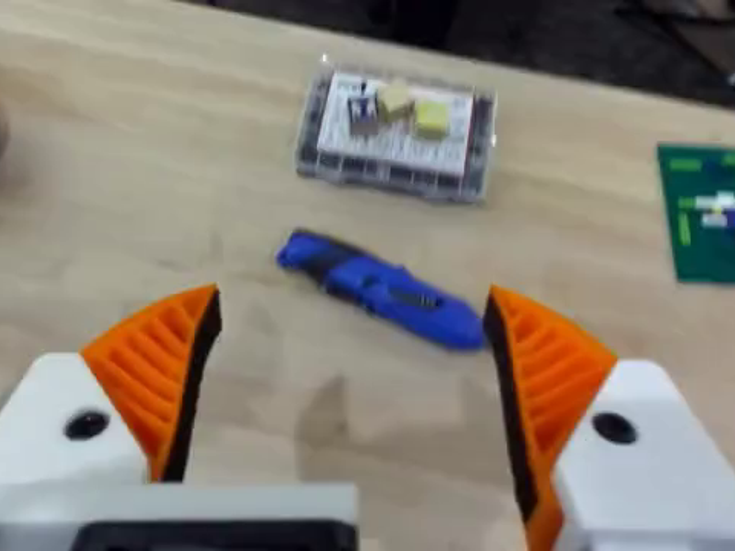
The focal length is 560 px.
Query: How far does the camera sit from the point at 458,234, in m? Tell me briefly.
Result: Along the camera's viewing axis, the point at 458,234 is 0.581 m out.
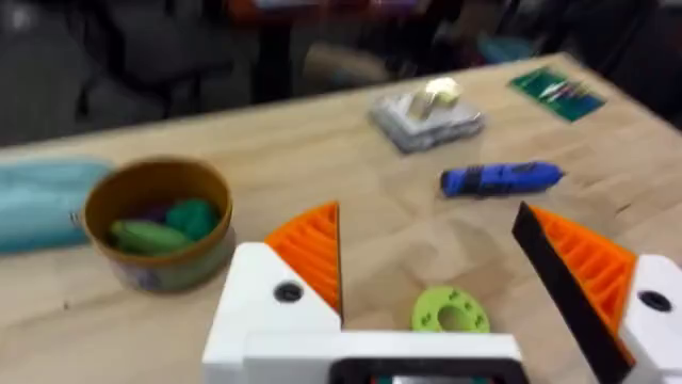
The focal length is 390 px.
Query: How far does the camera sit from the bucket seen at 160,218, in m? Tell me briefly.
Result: Along the camera's viewing axis, the bucket seen at 160,218 is 0.446 m out.
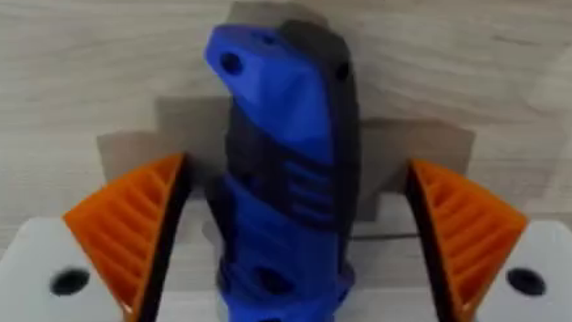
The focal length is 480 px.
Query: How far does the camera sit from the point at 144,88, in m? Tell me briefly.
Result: Along the camera's viewing axis, the point at 144,88 is 0.186 m out.
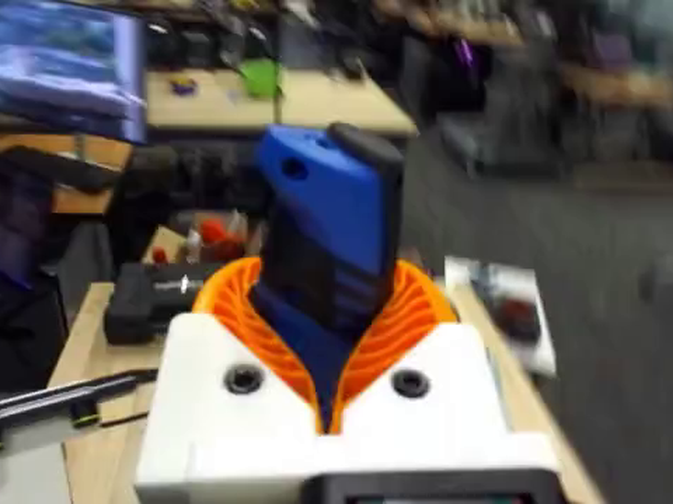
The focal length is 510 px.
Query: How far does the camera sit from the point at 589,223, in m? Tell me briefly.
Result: Along the camera's viewing axis, the point at 589,223 is 3.692 m out.
